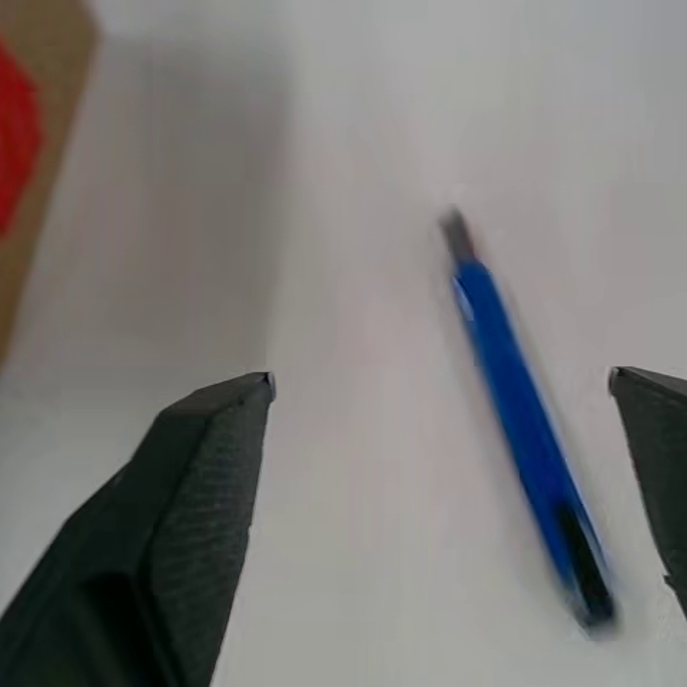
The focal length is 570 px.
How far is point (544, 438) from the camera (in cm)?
16.6
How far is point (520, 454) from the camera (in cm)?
16.6
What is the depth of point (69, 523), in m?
0.061
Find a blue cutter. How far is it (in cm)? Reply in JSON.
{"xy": [520, 415], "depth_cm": 16.9}
